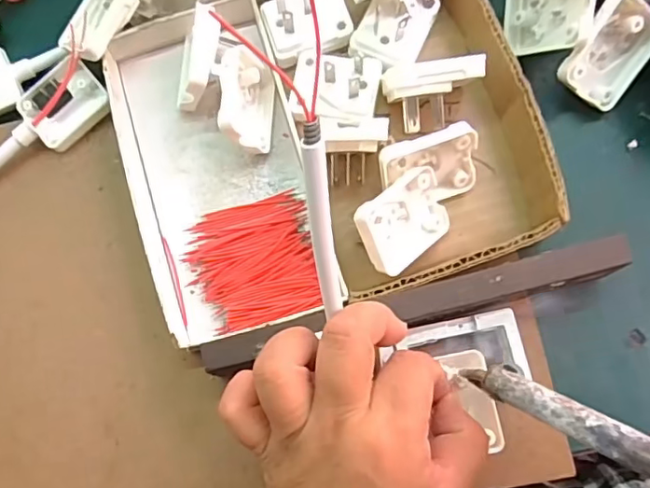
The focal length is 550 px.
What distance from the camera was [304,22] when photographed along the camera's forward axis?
12.67 inches

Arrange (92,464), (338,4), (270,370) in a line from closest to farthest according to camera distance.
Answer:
(270,370) < (92,464) < (338,4)

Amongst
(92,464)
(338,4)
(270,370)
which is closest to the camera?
(270,370)

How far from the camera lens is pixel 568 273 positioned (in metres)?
0.27

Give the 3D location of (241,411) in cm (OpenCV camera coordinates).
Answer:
(-3.6, 7.1, 22.4)

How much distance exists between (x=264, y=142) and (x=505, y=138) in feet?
0.44

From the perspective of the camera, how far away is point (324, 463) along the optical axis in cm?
21.1

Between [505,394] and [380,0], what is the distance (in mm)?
227

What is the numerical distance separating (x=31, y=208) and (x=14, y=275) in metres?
0.04

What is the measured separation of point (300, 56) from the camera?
322 mm

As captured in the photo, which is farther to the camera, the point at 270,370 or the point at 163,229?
the point at 163,229

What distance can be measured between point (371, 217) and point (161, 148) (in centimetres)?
13.2

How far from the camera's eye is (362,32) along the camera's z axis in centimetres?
32.1

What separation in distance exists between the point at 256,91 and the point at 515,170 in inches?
5.92

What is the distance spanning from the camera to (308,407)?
21.8 cm

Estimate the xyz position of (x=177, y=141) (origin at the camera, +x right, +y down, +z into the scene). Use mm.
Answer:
(-86, -59, 322)

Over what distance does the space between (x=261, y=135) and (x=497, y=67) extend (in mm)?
131

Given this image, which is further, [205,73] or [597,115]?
[597,115]

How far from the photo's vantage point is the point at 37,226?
1.042 ft

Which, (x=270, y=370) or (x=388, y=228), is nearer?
(x=270, y=370)

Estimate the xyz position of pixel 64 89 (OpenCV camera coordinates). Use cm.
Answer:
(-15.3, -9.0, 32.3)

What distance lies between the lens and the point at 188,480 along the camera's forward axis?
0.28 m

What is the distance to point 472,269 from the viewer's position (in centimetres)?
27.8
